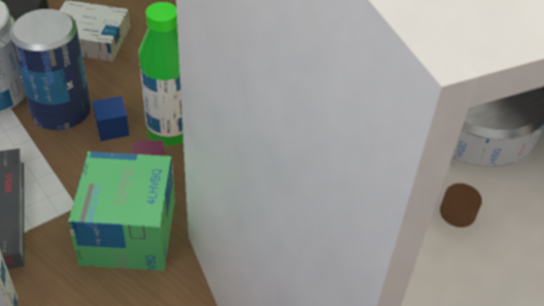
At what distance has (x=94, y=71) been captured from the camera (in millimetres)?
877

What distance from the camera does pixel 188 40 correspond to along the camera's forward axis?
512mm

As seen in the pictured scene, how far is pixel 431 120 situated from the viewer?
0.23m

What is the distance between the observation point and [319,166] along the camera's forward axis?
33.8 centimetres

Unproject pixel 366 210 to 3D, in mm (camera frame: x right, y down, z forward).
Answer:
(39, 24, 302)

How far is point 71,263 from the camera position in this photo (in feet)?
2.28

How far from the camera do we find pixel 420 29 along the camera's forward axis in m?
0.24

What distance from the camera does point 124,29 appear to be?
91.3 centimetres

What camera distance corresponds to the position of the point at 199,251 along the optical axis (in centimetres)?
68.8

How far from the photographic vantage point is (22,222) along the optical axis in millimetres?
722
